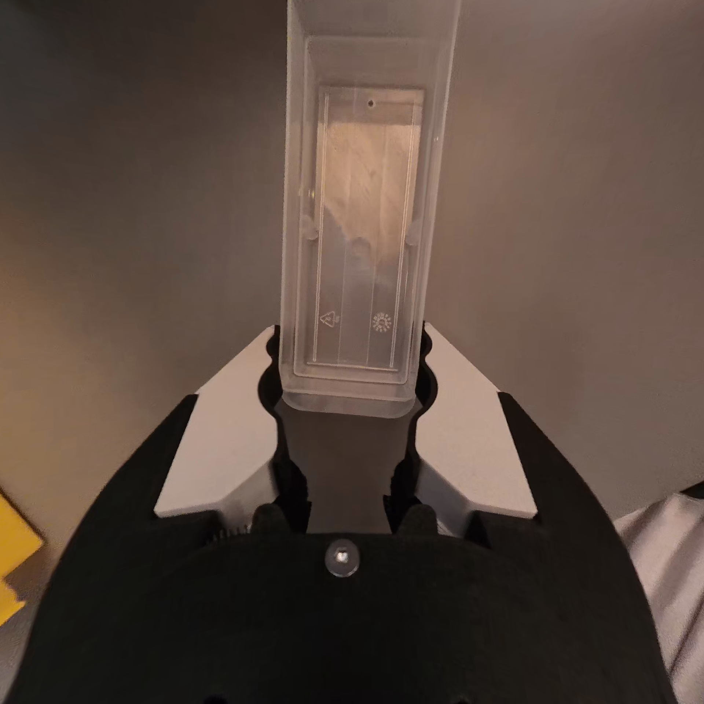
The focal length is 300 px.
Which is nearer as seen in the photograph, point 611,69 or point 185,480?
point 185,480

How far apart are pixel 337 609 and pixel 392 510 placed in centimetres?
13.7

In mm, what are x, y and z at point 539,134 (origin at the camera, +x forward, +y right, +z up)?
(135, 86, 99)

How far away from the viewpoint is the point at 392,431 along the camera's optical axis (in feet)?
0.531

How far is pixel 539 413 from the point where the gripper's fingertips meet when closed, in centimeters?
11.0

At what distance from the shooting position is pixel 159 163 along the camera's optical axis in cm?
14.4

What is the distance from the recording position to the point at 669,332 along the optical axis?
0.147m

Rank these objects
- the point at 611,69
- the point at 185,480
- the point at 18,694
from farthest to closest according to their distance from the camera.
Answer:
1. the point at 611,69
2. the point at 185,480
3. the point at 18,694

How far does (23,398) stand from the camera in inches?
6.57

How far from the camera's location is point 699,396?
0.151 m

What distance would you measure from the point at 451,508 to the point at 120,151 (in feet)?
0.668

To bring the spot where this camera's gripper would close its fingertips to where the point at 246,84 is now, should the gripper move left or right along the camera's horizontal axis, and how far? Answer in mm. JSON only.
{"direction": "left", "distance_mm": 48}

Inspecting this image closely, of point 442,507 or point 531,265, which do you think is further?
point 531,265

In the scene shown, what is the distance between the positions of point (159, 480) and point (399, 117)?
17.2cm

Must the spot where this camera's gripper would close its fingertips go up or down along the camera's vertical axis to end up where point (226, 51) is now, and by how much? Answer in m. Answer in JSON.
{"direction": "up", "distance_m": 0.122}

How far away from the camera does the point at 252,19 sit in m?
0.132

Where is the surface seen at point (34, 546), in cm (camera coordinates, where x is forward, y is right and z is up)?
(17.6, -18.9, -11.6)

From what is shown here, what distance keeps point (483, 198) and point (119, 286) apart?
0.618ft

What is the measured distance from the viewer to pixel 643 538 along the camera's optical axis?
170 mm

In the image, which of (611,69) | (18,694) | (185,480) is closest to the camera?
(18,694)

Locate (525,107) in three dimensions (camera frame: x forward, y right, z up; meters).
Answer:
(0.133, 0.078, 0.110)

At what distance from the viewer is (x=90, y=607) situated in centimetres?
4.8

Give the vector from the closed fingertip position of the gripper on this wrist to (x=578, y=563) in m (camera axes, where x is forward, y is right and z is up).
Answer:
(-0.100, 0.041, -0.052)

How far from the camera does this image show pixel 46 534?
18.2cm

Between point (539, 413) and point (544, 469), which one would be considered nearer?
point (544, 469)

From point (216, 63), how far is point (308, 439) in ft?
0.612

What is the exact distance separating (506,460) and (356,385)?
0.228 ft
